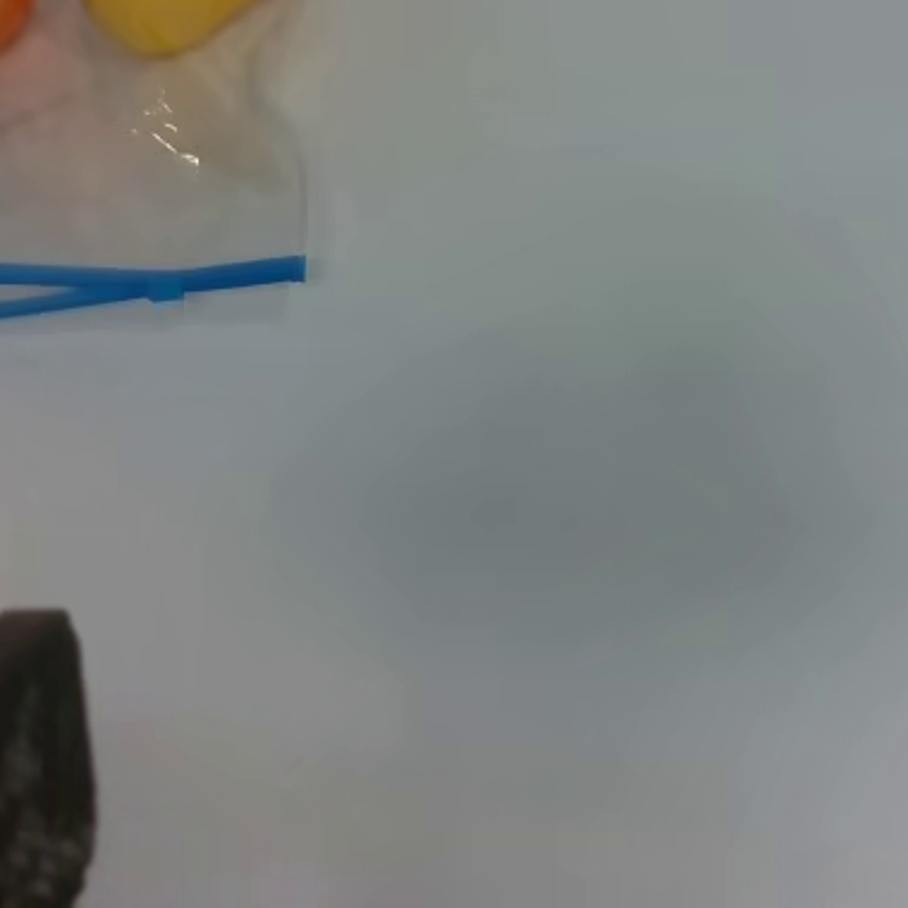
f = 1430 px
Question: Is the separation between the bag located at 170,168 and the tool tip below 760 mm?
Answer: yes

